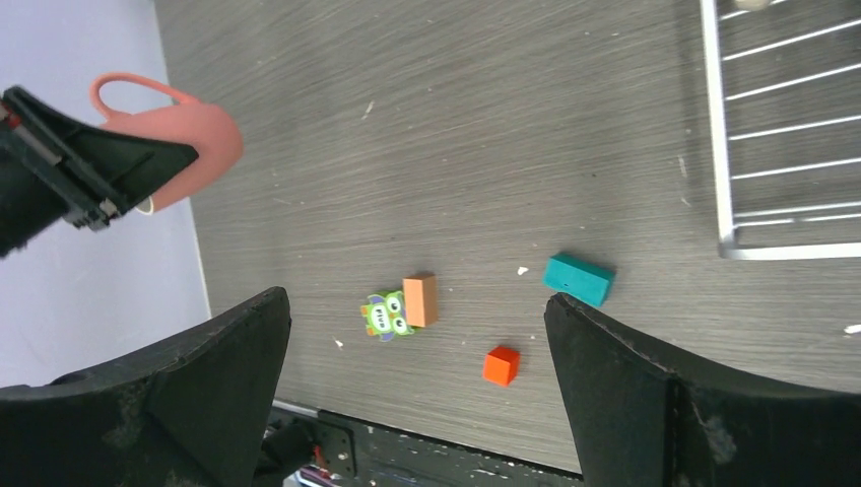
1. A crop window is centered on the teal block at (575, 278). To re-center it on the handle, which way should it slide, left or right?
Left.
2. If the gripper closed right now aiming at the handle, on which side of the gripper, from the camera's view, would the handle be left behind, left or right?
Left.
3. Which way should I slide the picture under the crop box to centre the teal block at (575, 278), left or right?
Left.
